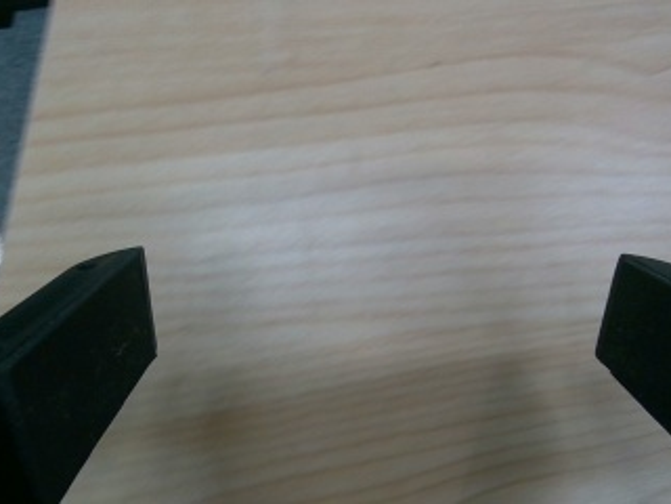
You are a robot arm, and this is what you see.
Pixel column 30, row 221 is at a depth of 135 mm.
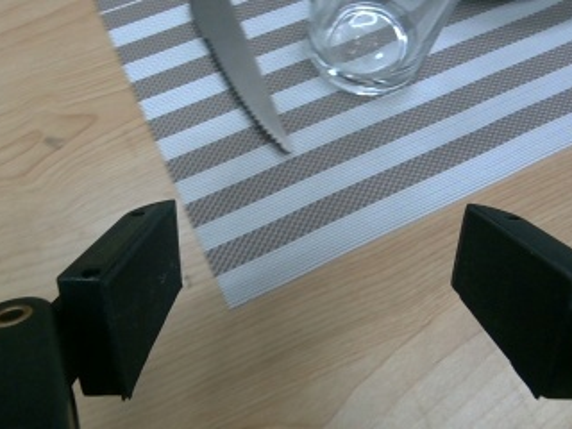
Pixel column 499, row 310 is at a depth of 86 mm.
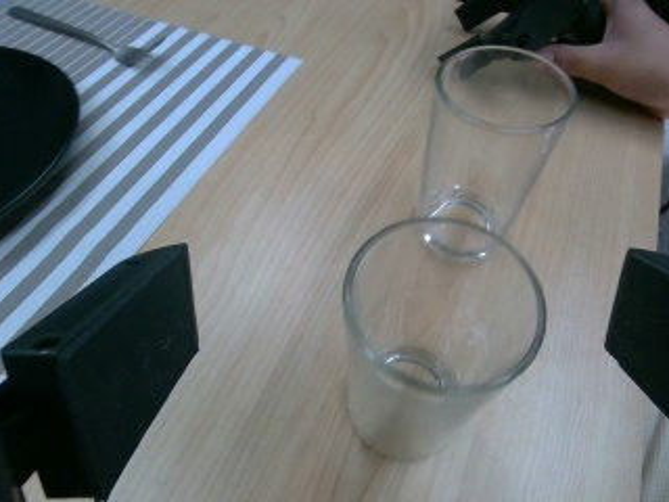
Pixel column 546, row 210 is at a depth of 299 mm.
